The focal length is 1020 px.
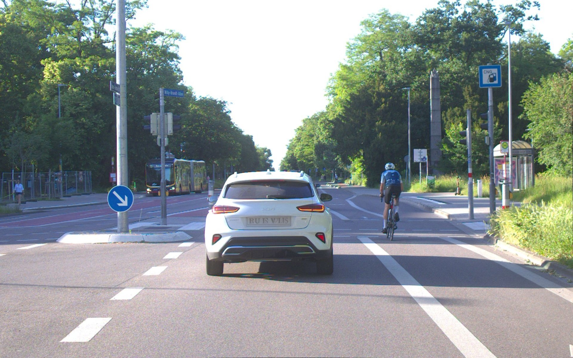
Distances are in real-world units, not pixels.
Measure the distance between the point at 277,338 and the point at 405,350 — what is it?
1.22 meters

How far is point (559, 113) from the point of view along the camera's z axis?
72.0m

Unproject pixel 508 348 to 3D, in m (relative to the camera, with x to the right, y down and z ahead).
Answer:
(1.90, 1.46, 8.69)

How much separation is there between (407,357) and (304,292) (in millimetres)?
4392

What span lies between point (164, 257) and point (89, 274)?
3052mm

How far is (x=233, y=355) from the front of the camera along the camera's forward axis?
828 cm

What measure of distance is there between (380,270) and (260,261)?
2.37m

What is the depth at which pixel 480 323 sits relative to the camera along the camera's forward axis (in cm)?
1004

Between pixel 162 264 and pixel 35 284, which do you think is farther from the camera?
pixel 162 264

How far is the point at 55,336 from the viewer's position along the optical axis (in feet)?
30.4

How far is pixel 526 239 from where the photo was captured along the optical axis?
17868mm

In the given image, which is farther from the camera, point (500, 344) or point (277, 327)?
point (277, 327)

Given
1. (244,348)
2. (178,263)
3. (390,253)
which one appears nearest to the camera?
(244,348)

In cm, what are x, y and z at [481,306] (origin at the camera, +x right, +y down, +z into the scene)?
(215, 143, 1118)

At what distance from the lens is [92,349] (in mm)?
8516

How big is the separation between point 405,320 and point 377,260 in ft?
21.1

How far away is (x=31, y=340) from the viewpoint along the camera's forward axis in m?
8.93

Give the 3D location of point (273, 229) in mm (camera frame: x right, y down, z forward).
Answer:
(-147, 709, 13396)

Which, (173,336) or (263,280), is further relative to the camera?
(263,280)

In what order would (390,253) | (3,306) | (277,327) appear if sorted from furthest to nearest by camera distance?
1. (390,253)
2. (3,306)
3. (277,327)

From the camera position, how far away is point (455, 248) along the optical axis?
62.6 ft

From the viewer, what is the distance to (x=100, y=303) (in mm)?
11440

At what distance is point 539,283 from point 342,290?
2.76 meters
